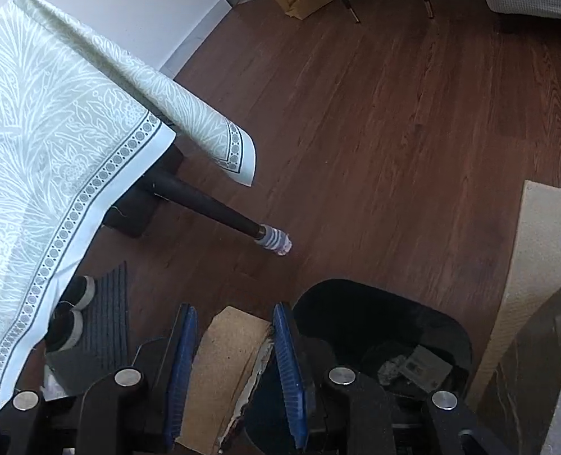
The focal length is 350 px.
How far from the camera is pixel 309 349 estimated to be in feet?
0.314

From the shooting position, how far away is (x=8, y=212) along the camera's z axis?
0.310 m

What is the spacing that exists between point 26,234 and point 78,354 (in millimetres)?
873

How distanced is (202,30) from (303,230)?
158.2 centimetres

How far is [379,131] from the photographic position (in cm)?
83.0

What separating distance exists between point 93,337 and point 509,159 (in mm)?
1300

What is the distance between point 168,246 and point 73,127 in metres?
0.717

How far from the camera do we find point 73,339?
3.334 feet

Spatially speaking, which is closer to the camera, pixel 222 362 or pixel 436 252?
pixel 222 362

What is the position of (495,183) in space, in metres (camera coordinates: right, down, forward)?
(0.452, -0.087, 0.613)

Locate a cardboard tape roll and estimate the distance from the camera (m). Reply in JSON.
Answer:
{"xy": [224, 385], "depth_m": 0.103}

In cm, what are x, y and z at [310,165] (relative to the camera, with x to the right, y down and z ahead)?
(8.0, -16.1, 89.4)

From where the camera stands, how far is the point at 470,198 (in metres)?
0.632

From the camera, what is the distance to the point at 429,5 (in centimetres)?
88.6

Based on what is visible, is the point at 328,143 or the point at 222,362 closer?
the point at 222,362

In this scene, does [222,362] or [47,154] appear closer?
[222,362]

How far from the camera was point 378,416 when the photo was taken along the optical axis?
6.8 centimetres

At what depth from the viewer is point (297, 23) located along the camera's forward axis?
1317mm
